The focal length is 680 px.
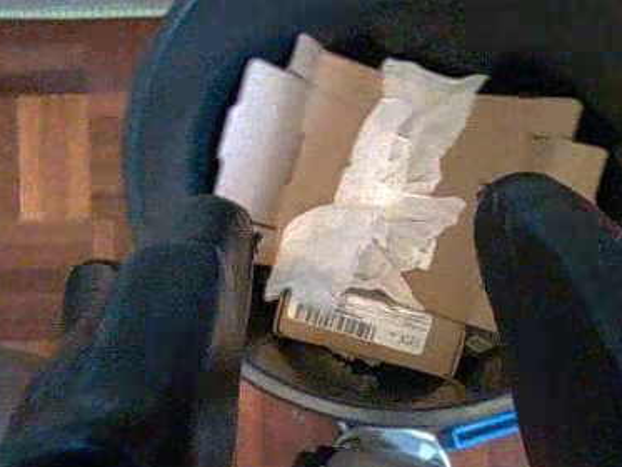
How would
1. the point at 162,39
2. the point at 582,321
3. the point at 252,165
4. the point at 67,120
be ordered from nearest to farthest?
the point at 582,321 < the point at 162,39 < the point at 252,165 < the point at 67,120

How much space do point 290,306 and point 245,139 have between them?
11.6 cm

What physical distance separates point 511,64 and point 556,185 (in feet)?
1.30

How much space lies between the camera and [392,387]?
1.384 ft

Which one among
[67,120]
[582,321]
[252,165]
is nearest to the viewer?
[582,321]

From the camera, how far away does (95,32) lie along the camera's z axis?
68.3 centimetres

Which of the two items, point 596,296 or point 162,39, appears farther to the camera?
point 162,39

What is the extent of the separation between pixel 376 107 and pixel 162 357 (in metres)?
0.44

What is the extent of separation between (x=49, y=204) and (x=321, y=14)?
37.4cm

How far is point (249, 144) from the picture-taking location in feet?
1.51

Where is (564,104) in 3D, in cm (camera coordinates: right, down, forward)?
(16.2, -8.2, 42.4)

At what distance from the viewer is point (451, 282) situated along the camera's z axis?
45.8 cm

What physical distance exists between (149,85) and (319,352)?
19.3cm

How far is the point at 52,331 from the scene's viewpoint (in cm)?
69.6

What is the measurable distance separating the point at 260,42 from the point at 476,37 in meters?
0.15

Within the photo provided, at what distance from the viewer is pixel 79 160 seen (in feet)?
2.26

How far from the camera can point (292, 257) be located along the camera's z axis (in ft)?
1.52

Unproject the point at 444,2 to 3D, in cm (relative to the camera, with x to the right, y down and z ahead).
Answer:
(9.0, -15.5, 45.8)

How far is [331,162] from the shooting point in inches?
19.41

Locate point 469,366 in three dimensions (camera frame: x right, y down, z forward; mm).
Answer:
(103, 86, 426)

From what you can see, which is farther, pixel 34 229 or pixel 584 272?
pixel 34 229

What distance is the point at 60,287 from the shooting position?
0.69m
